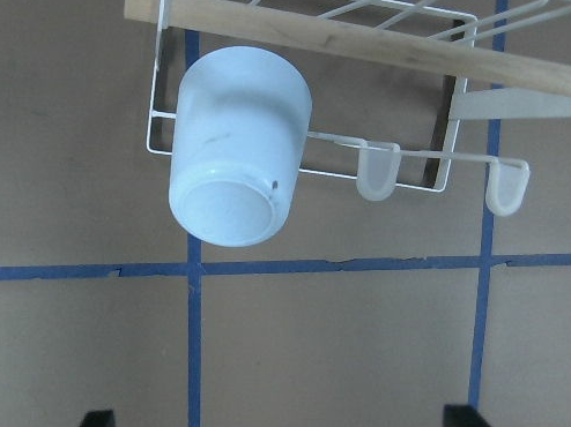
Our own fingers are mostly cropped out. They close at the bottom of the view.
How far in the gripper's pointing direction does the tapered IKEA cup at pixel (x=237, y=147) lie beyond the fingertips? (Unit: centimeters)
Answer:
9.1 cm
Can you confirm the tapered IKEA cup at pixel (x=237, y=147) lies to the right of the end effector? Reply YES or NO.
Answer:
NO
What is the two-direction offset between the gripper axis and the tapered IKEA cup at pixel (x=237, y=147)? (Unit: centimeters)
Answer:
left by 1.2 cm, then up by 8.7 cm
